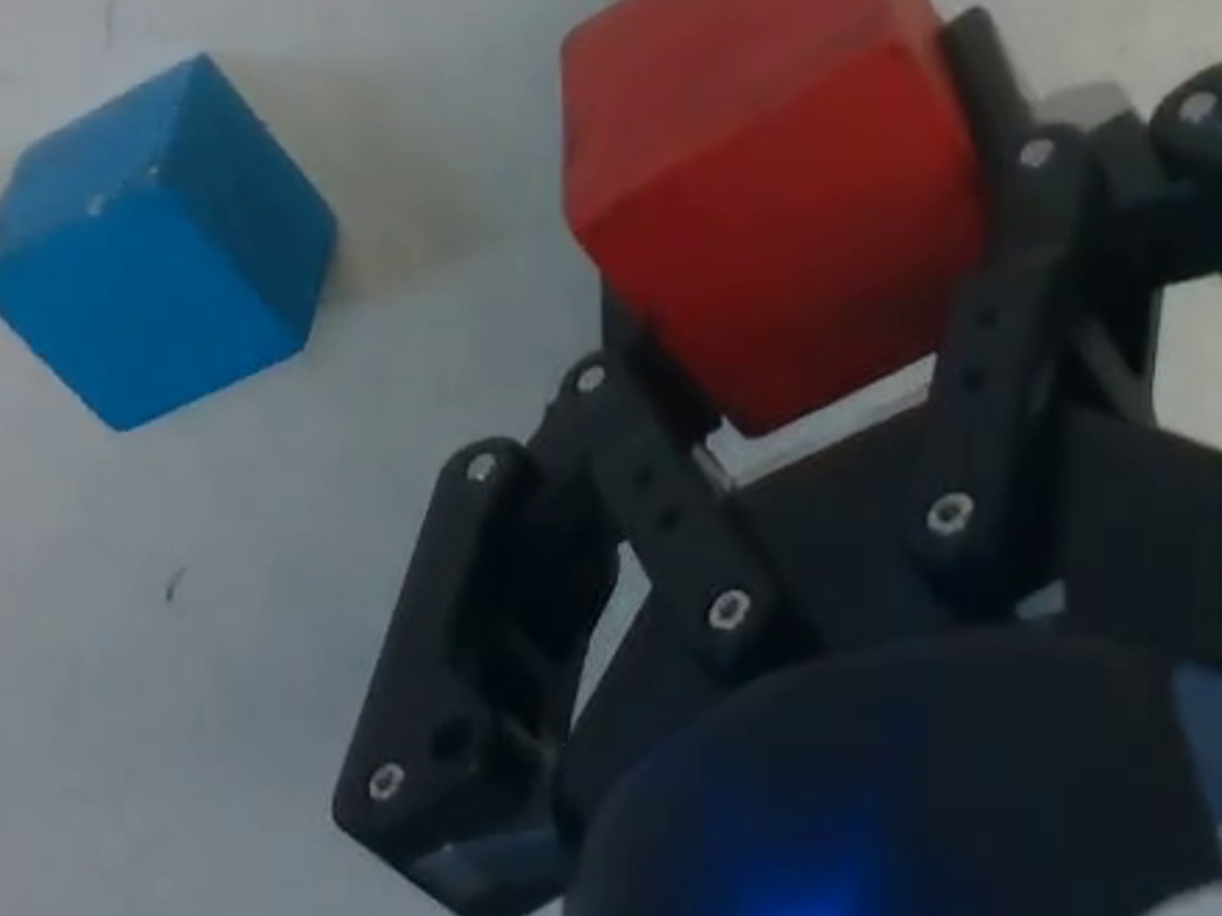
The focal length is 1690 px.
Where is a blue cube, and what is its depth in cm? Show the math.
Position in the image: (154, 246)
Opposite edges: (35, 352), (282, 154)
Size in pixels = sqrt((282 - 35)^2 + (352 - 154)^2) = 317 px
Physical size: about 6.7 cm
Distance = focal length * physical size / size in pixels = 1690 * 6.7 / 317 = 35.7 cm
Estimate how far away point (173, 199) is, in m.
0.33
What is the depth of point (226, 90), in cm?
36.3
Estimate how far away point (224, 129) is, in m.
0.35
